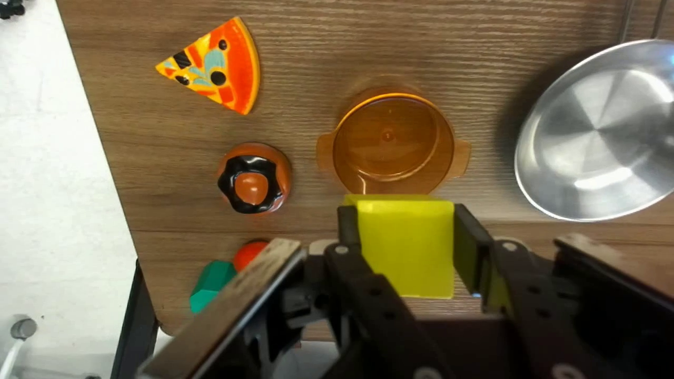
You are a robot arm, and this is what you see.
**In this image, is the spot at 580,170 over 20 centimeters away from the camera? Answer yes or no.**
Yes

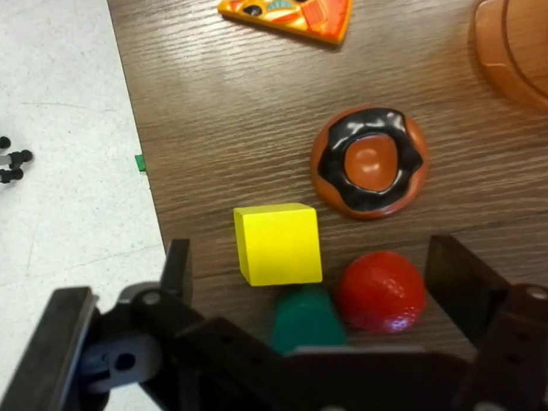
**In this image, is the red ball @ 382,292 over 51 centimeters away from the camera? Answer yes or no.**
No

